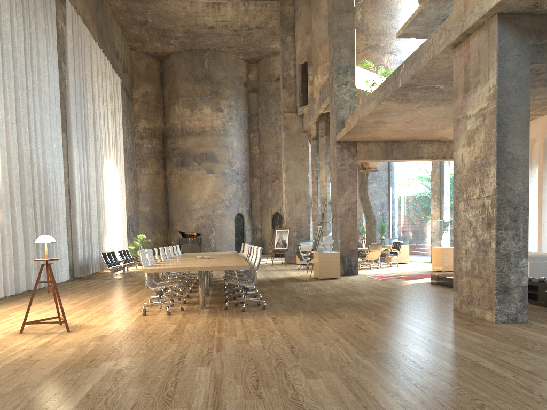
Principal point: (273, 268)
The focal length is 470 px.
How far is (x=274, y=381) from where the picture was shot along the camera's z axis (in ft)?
12.6

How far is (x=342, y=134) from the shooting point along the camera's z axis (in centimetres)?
1270

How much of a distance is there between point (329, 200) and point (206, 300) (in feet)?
39.1

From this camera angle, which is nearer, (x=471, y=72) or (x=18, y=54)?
(x=471, y=72)

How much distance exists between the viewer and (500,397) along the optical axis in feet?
11.0

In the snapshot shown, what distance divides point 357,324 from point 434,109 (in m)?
6.21

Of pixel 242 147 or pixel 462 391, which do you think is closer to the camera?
pixel 462 391

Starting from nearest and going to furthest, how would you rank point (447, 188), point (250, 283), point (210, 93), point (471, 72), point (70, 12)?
point (471, 72)
point (250, 283)
point (70, 12)
point (210, 93)
point (447, 188)

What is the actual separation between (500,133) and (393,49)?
11.9 metres

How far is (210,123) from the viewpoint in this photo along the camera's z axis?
85.5 ft

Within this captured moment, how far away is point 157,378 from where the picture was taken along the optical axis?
400 cm

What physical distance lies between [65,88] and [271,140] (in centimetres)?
1434

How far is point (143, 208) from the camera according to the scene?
26.4m

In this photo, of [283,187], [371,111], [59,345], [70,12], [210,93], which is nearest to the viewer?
[59,345]

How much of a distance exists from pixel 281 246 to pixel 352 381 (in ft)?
49.4

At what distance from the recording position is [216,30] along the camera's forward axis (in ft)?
77.1

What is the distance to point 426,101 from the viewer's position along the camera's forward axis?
955 cm

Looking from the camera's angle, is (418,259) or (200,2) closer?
(200,2)

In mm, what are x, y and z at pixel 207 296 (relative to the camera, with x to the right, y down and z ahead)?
(-1351, 576, 9615)

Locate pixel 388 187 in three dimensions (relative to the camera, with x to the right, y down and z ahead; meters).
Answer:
(4.94, -3.51, 20.22)

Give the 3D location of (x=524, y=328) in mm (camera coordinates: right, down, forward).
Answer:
(3053, 724, 5702)

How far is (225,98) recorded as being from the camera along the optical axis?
26.3 m

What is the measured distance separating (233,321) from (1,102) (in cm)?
737
